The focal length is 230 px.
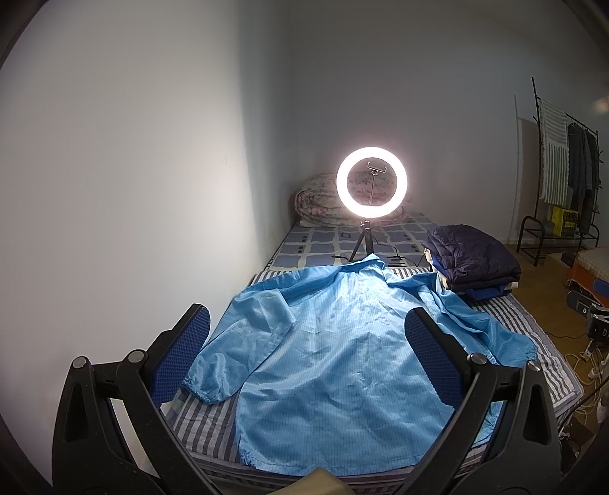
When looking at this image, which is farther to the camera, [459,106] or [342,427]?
[459,106]

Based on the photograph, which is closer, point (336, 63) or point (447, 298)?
point (447, 298)

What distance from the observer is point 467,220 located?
1.892m

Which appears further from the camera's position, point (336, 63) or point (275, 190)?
point (336, 63)

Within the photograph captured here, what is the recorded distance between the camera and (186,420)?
1.047ft

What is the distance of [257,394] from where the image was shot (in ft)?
1.310

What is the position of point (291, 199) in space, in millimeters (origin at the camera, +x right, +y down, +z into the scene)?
(-92, -277, 1573)

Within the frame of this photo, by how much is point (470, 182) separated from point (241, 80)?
2.081 m

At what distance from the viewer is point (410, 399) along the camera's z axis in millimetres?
352

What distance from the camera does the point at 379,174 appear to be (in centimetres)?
83.0

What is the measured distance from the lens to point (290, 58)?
145.3 centimetres

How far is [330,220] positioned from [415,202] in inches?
35.87

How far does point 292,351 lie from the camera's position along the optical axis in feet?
1.703

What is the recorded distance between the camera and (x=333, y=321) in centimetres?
61.5

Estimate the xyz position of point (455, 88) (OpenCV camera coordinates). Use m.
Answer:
(1.374, -1.389, 1.498)

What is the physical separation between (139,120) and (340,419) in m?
0.658

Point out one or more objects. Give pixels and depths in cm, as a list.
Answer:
- tripod (372, 189): 83.8 cm
- large light-blue jacket (342, 343): 52.3 cm
- striped bed (205, 423): 32.5 cm
- rolled quilt (319, 206): 147.6 cm
- folded dark-blue padded jacket (471, 259): 59.6 cm

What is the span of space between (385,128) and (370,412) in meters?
1.929
